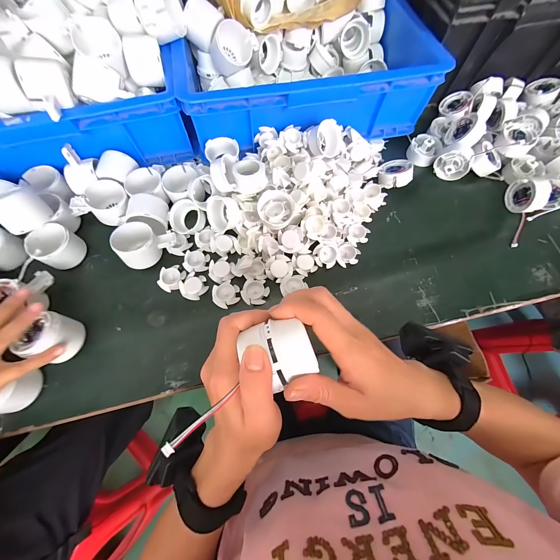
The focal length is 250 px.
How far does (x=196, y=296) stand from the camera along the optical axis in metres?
0.379

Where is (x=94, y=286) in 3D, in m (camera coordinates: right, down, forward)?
(-0.285, 0.010, 0.391)

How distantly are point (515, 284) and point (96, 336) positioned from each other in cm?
62.1

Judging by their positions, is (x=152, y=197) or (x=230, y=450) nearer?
(x=230, y=450)

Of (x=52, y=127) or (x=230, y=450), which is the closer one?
(x=230, y=450)

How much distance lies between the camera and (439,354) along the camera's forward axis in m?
0.247

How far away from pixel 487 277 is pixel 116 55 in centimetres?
65.1

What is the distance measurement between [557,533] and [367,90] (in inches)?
20.41

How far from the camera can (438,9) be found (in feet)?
1.282

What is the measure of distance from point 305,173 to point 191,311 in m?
0.265

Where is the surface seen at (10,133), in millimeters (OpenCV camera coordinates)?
(-373, -202, 352)

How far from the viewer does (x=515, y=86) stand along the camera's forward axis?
457 millimetres

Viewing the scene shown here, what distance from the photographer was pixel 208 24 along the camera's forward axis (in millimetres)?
404

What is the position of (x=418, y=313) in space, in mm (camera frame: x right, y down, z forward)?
(200, 48, 367)

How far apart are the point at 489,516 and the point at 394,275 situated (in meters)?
0.278

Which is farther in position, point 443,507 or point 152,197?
point 152,197

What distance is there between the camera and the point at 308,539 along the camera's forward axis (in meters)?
0.179

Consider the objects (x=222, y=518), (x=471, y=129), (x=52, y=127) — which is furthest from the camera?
(x=471, y=129)

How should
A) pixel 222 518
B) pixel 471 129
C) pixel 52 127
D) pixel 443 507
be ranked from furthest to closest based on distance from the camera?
1. pixel 471 129
2. pixel 52 127
3. pixel 222 518
4. pixel 443 507

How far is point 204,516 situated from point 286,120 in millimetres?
512

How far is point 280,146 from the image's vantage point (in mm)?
420

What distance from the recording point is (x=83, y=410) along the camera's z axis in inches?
13.32

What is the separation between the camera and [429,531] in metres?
0.174
